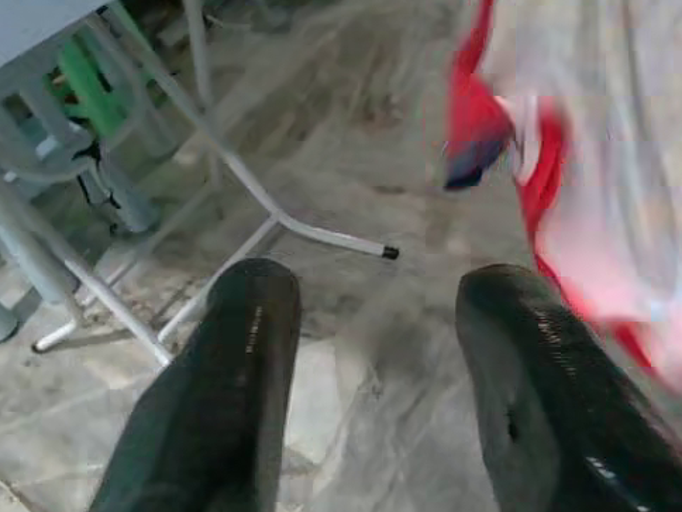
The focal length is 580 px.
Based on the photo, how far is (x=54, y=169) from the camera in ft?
2.972

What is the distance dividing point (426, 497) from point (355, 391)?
0.680ft

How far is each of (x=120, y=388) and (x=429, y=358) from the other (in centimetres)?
57.8

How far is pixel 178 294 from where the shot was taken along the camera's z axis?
1.229m

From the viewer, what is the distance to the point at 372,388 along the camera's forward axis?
960mm

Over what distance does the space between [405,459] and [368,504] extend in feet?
0.279

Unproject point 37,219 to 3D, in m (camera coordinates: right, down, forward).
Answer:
(-0.454, -0.055, 0.855)

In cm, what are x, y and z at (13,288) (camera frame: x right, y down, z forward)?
(-78.1, 7.8, 136.3)

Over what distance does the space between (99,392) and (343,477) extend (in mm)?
511

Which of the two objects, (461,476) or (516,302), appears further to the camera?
(461,476)

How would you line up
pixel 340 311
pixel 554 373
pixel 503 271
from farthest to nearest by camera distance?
pixel 340 311
pixel 503 271
pixel 554 373

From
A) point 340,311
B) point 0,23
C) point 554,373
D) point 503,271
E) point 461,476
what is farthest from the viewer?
point 340,311

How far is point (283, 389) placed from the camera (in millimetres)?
85

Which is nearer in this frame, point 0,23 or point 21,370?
point 0,23

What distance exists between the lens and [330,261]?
118.4 centimetres

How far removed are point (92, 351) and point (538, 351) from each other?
4.016ft

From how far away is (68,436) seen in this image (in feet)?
3.380

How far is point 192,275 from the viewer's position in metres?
1.255

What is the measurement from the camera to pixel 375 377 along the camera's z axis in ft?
3.192

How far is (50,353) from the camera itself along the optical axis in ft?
3.883

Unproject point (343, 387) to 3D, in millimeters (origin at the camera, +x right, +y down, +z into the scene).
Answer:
(4, 223, 976)

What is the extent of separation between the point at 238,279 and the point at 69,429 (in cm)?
110.6

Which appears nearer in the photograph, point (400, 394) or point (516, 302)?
point (516, 302)
